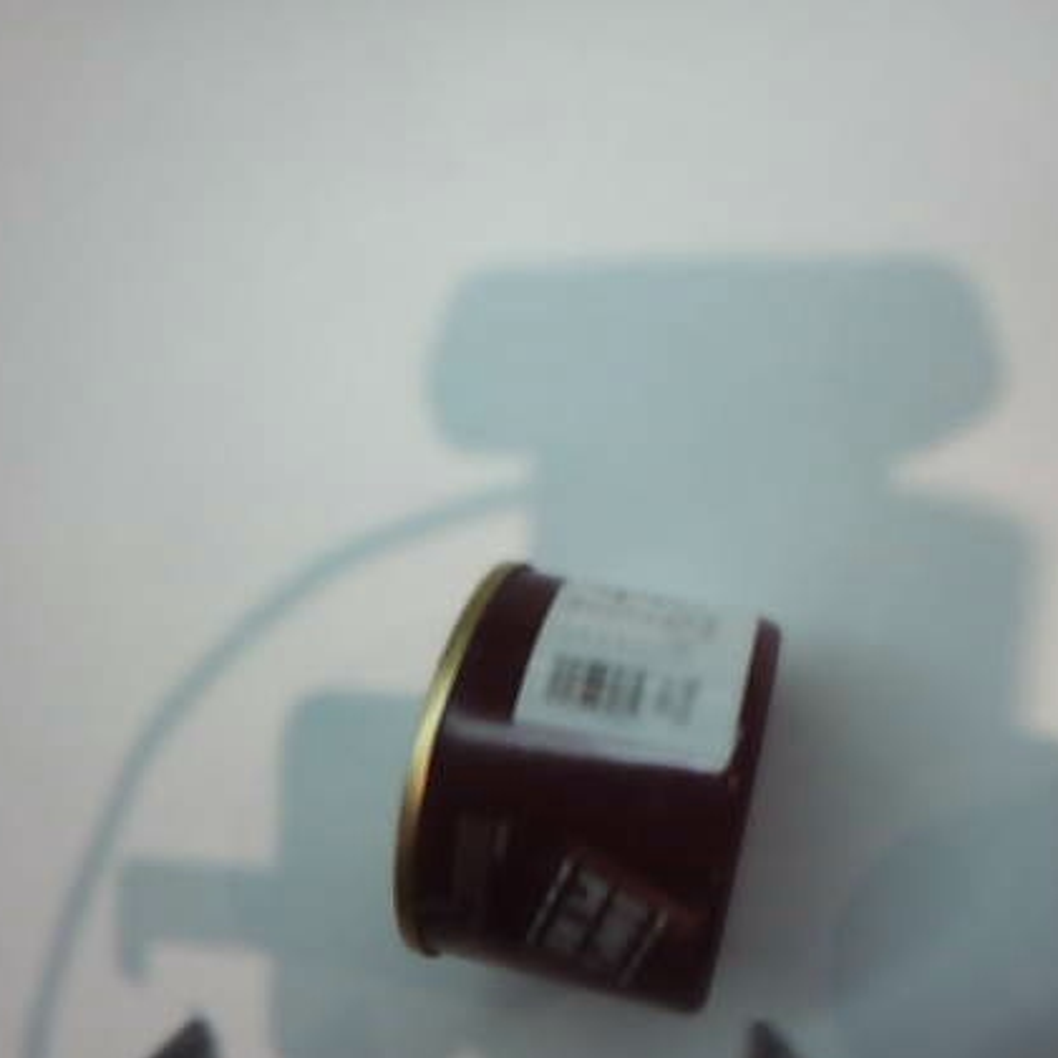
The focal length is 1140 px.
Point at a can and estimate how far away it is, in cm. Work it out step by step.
Location: (585, 749)
Opposite edges: (539, 970), (621, 591)
Apparent size = √((621 - 539)² + (970 - 591)²) = 388 px
Real size ≈ 4.6 cm
Distance from the camera = focal length × real size / apparent size = 1140 × 4.6 / 388 = 13.5 cm
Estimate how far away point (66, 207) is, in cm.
19.6
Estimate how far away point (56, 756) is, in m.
0.200
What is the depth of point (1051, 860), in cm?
16.5
